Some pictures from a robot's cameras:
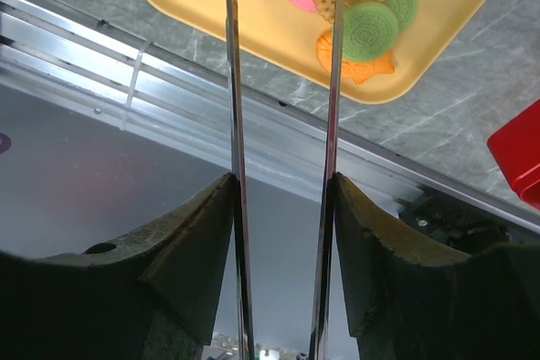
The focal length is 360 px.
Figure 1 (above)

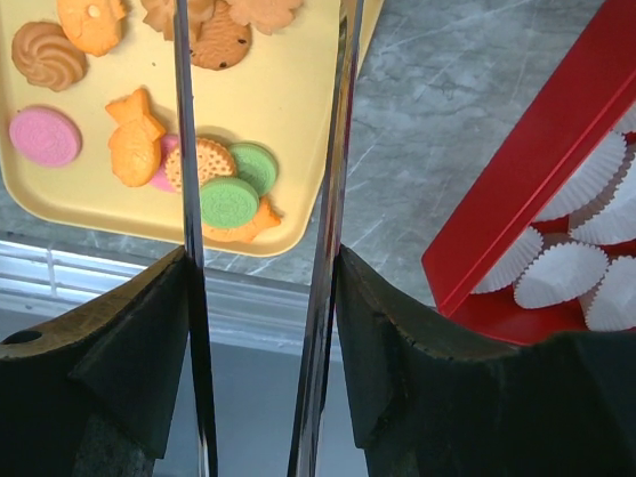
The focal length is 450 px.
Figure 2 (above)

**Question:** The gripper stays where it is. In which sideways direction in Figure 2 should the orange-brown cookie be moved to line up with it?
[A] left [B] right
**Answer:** B

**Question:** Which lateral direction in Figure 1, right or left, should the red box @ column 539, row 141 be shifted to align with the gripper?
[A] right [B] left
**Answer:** B

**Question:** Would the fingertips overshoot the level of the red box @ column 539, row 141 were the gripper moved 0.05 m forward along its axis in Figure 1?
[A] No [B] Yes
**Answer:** A

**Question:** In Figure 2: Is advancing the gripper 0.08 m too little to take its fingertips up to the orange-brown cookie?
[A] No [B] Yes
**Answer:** B

